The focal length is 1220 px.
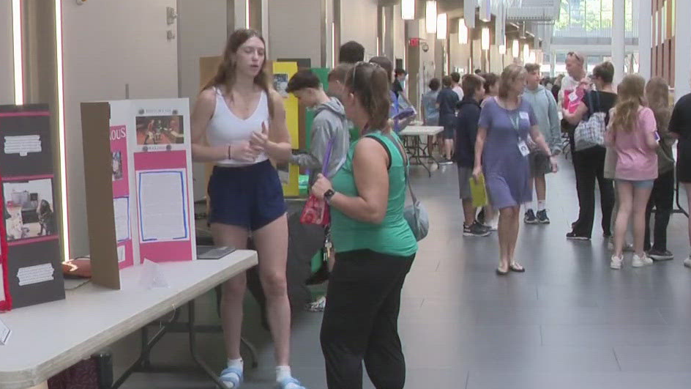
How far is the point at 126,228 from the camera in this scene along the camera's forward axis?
5.15 meters

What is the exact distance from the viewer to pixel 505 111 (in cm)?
959

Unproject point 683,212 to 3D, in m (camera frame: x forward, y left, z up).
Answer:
(12.42, -3.51, -0.18)

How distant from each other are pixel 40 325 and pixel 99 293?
650 mm

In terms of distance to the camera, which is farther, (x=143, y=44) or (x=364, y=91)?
(x=143, y=44)

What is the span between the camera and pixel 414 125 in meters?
22.3

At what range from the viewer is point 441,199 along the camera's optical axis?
52.7 feet

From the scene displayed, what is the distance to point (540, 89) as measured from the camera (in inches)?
480

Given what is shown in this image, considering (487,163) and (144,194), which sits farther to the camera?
(487,163)

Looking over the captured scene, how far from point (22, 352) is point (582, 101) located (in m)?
9.42

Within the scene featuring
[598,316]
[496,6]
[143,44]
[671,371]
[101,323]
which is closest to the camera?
[101,323]

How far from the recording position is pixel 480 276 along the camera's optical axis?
954 centimetres

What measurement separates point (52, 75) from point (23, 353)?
12.7 ft

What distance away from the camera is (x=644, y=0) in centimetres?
2426

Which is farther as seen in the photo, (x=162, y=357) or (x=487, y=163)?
(x=487, y=163)

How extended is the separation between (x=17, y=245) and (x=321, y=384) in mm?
2132

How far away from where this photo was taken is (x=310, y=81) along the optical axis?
267 inches

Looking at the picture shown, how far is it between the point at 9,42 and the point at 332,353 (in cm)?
325

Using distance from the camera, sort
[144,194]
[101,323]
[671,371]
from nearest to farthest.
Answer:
[101,323]
[144,194]
[671,371]

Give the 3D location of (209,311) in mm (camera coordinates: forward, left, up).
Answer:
(8473, 920, -802)

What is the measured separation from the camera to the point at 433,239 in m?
11.8

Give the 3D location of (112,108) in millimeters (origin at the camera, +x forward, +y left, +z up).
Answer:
(5082, 931, 345)

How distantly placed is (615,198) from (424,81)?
17.4 metres
